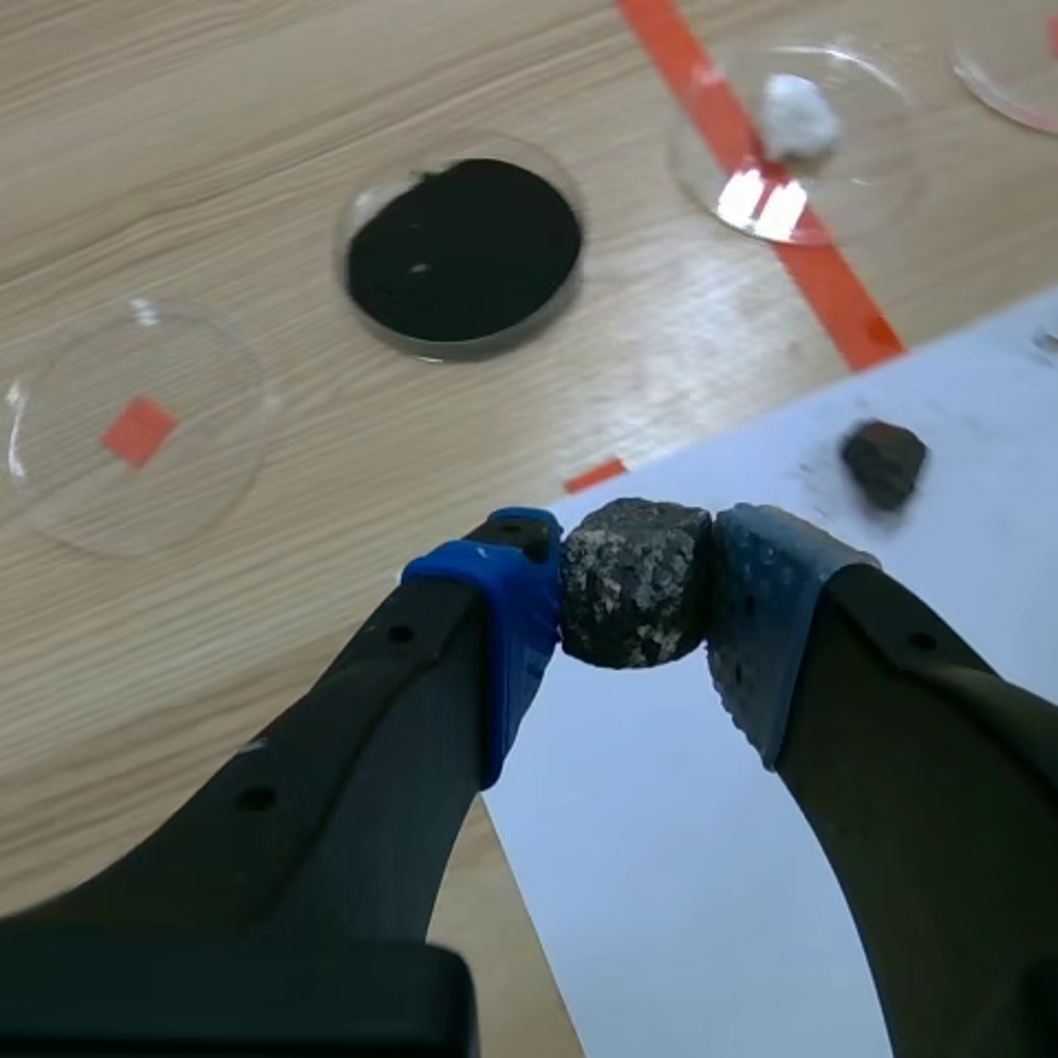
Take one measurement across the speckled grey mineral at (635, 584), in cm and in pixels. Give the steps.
Real size: about 2.4 cm
Opposite edges: (562, 579), (709, 589)
Size in pixels = sqrt((709 - 562)^2 + (589 - 579)^2) = 147 px
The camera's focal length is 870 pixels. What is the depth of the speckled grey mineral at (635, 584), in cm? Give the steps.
Depth = focal length * real size / size in pixels = 870 * 2.4 / 147 = 14.2 cm
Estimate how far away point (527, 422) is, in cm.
28.6
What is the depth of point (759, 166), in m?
0.314
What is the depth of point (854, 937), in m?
0.231
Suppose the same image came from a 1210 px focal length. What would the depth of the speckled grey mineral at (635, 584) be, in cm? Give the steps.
Depth = focal length * real size / size in pixels = 1210 * 2.4 / 147 = 19.8 cm
